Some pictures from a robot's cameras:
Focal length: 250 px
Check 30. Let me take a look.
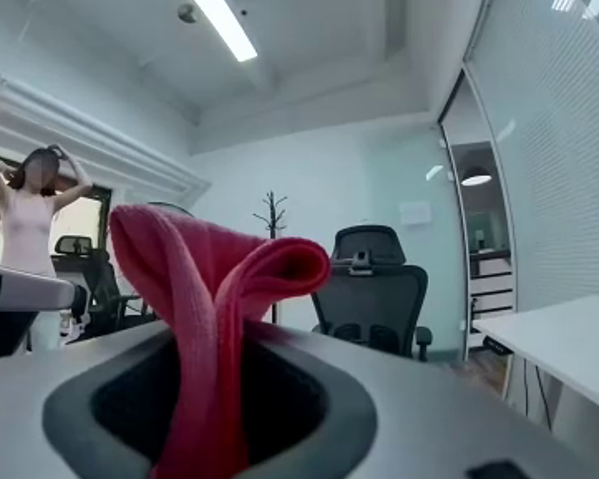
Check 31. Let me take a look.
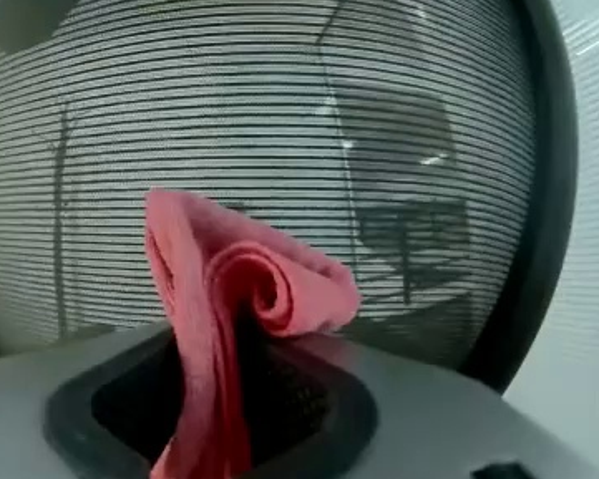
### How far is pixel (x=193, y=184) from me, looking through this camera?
Seen from the camera, pixel (x=193, y=184) lies at a depth of 1.36 meters.

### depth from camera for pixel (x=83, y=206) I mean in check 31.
The distance from the camera to pixel (x=83, y=206) is 1.14 meters.

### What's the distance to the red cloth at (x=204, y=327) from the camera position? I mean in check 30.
Relative to the camera, the red cloth at (x=204, y=327) sits at a depth of 0.08 meters.

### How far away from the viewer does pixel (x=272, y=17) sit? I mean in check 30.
The estimated depth of pixel (x=272, y=17) from the camera is 2.04 meters.

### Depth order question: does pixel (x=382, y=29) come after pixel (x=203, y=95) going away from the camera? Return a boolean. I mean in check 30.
False

